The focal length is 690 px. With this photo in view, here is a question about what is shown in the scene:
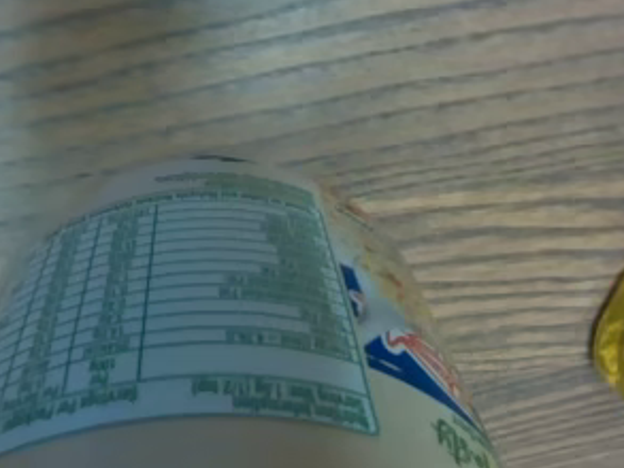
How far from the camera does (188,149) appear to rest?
19.2 centimetres

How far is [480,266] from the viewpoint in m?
0.230

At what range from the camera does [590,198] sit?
23.2cm

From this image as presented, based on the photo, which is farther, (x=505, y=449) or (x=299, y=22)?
(x=505, y=449)

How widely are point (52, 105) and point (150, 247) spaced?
11.5 cm

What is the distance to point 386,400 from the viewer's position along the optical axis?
71 mm

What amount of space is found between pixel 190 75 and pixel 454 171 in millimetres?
85

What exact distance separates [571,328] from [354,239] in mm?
176

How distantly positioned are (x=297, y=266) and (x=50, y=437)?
3.5 cm

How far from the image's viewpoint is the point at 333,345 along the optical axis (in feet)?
0.244

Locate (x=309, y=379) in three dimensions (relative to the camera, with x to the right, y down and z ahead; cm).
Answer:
(0.0, 1.4, 6.9)

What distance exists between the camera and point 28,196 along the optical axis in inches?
7.30

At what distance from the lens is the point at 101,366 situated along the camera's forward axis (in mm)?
67

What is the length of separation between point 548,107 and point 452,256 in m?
0.053

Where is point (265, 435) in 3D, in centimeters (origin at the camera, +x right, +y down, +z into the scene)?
(-0.4, 1.8, 6.2)

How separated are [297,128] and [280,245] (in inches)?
4.63

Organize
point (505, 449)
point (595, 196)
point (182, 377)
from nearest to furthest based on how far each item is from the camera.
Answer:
point (182, 377) → point (595, 196) → point (505, 449)

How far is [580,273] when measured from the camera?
0.791ft

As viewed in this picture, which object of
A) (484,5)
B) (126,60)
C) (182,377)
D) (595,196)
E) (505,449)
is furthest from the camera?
(505,449)

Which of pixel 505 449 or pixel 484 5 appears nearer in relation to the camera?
pixel 484 5

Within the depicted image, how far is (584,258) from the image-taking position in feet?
0.785

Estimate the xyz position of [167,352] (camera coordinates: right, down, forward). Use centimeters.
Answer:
(-1.5, 1.2, 6.8)
